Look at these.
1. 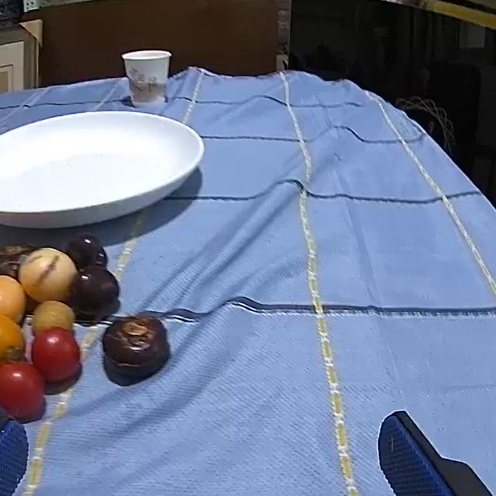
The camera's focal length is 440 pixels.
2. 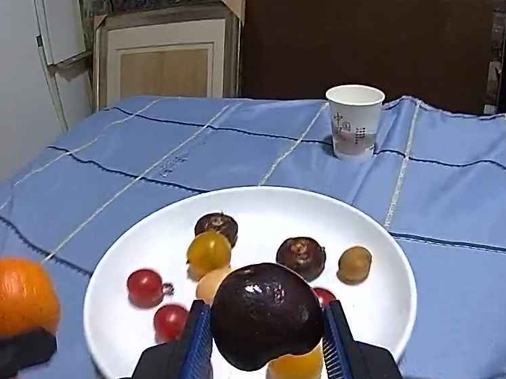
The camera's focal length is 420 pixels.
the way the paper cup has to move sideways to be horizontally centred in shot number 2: left.
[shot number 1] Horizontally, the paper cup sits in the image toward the left.
